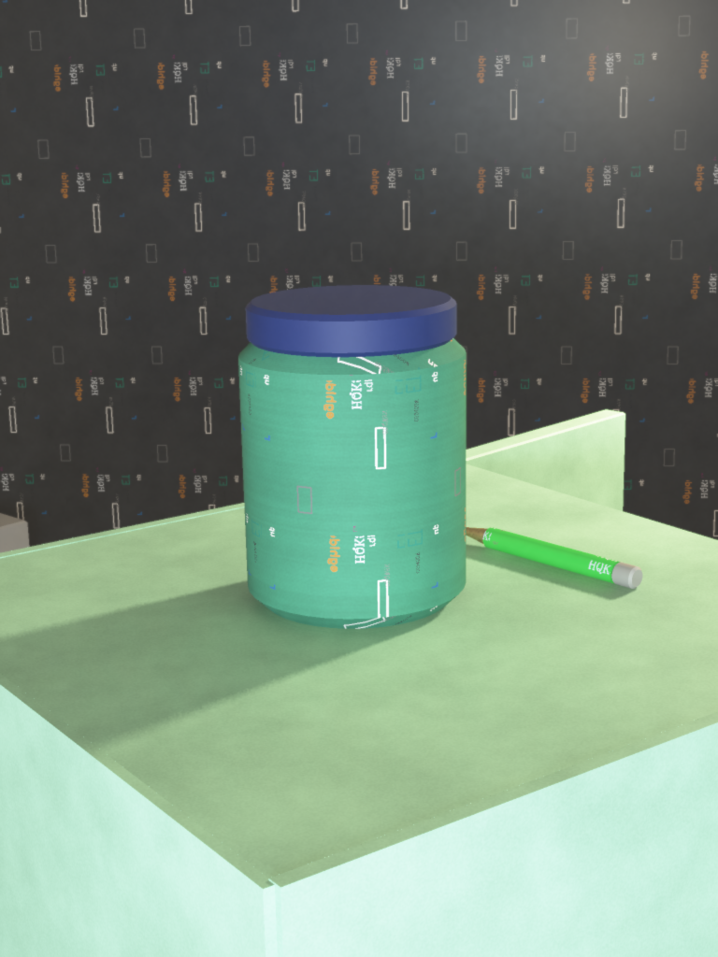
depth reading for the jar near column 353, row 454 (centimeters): 52.9
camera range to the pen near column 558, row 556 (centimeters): 60.9
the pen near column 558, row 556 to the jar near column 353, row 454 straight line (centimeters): 12.1
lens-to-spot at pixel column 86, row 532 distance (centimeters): 316.2
